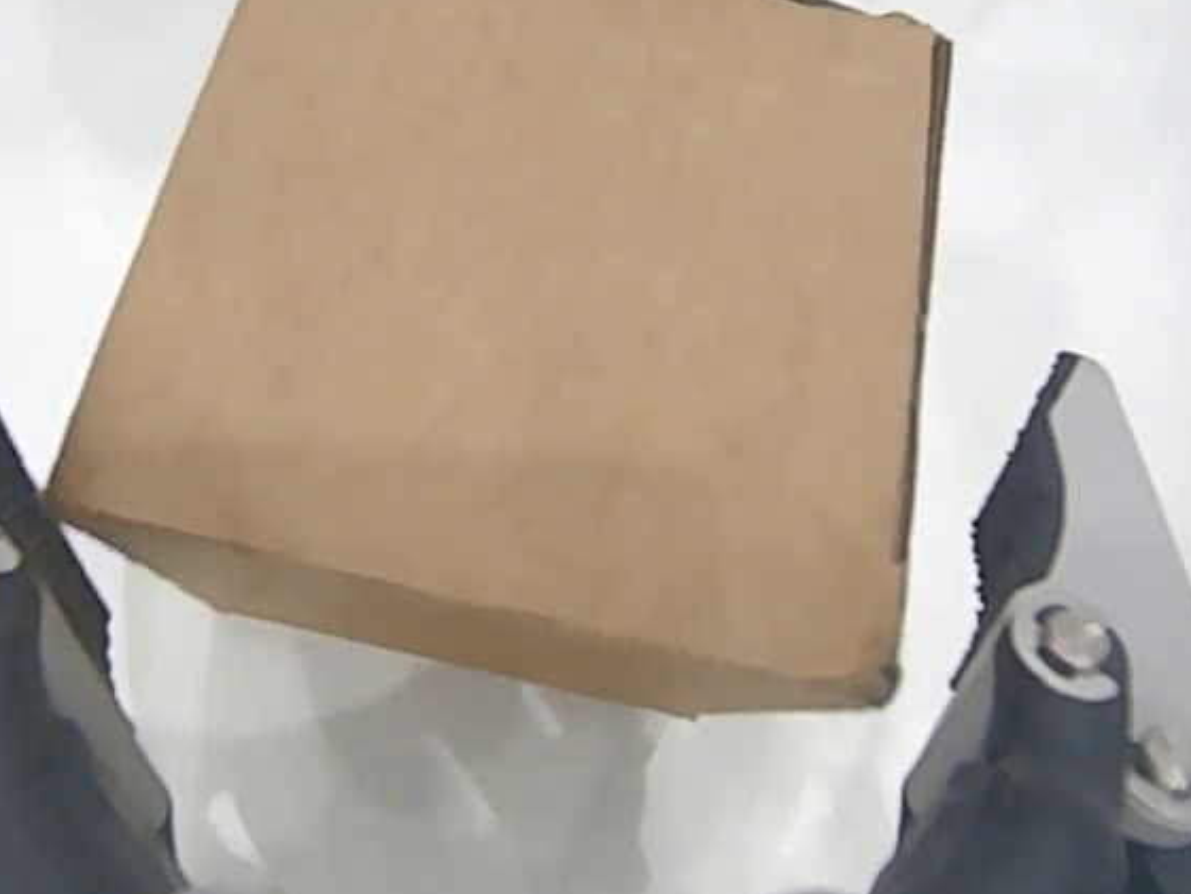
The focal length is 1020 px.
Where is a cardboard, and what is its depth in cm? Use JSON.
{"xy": [510, 340], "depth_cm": 9.9}
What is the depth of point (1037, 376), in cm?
19.3
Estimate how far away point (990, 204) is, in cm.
20.7
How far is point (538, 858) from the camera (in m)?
0.151
